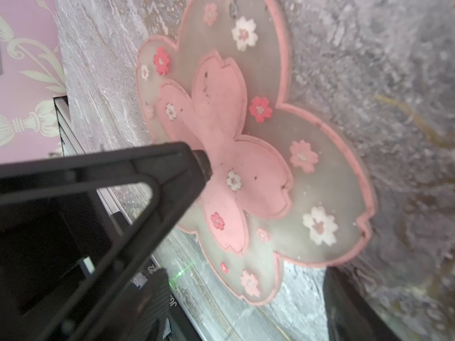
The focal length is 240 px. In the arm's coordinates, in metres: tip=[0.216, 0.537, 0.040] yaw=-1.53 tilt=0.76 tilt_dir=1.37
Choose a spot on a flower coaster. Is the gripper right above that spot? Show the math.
Flower coaster: at (285, 204)
Spot straight below the gripper: (276, 248)
Error right in the picture ≈ 0.004 m
Error up in the picture ≈ 0.024 m
Picture right, in the arm's axes = (cos(yaw), sin(yaw)) = (cos(-1.53), sin(-1.53)) = (0.041, -0.999)
Picture up, in the arm's axes = (-sin(yaw), cos(yaw)) = (0.999, 0.041)
Move = error right · picture right + error up · picture up = 0.004 · (0.041, -0.999) + 0.024 · (0.999, 0.041) = (0.024, -0.003) m
Goal = tip + move = (0.216, 0.537) + (0.024, -0.003) = (0.240, 0.534) m
Length of the move = √(0.024² + (-0.003)²) = 0.024 m
Lined up (within 0.02 m)? 0.024 ≥ 0.02, so no
